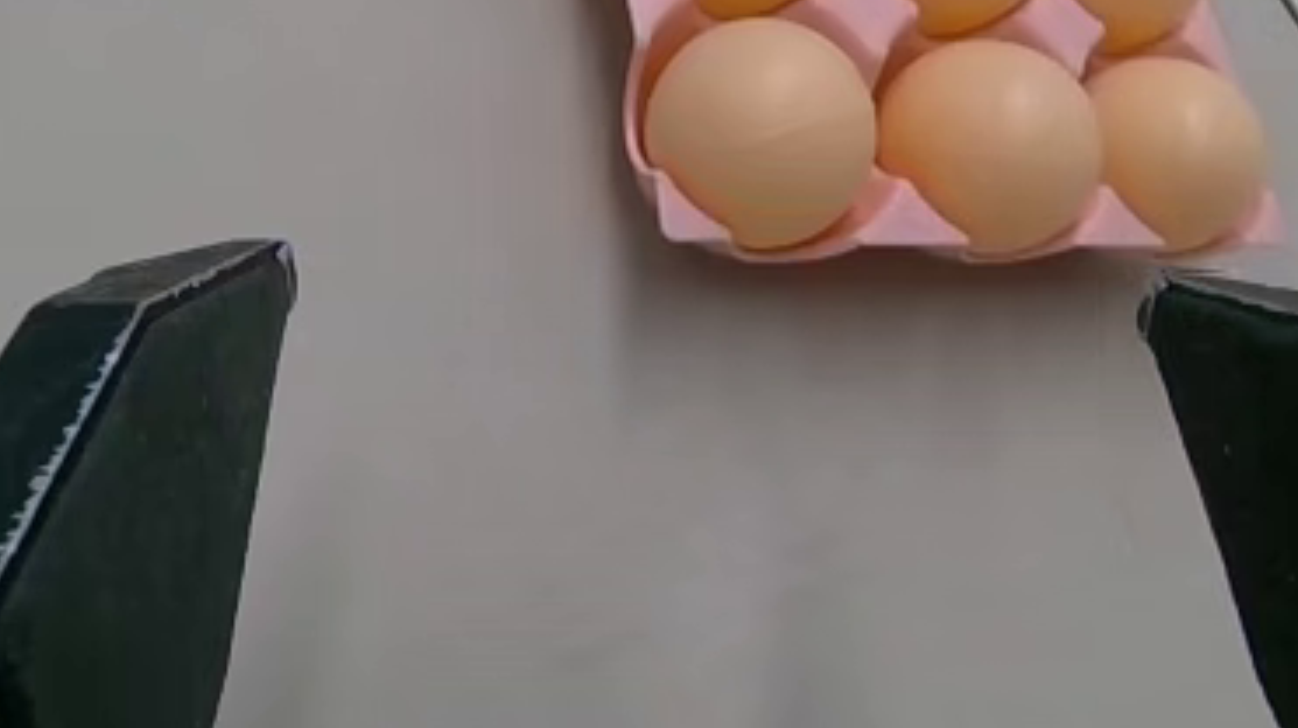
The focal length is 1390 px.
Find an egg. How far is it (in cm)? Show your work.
Position in the image: (757, 113)
Edges: (682, 47), (851, 205)
Span in pixels = √((851 - 682)² + (205 - 47)²) = 231 px
Real span ≈ 3.8 cm
Distance = focal length × real span / span in pixels = 1390 × 3.8 / 231 = 22.9 cm
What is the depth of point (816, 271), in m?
0.256
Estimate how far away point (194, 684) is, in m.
0.080
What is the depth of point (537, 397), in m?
0.218
